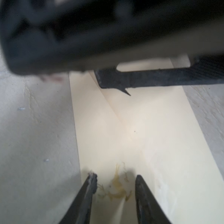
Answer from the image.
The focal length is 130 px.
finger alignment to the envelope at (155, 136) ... Right by 3.4 centimetres, up by 2.0 centimetres.
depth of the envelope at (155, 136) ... 10.7 centimetres.
